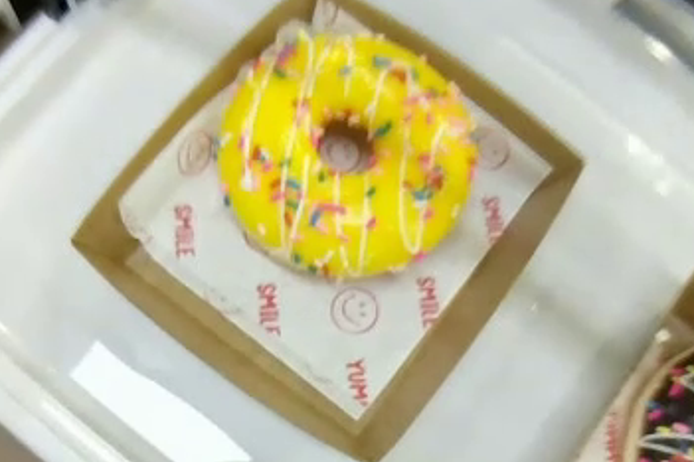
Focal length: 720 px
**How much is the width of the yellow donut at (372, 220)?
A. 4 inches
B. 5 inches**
A. 4 inches

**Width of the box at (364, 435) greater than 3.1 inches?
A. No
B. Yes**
B. Yes

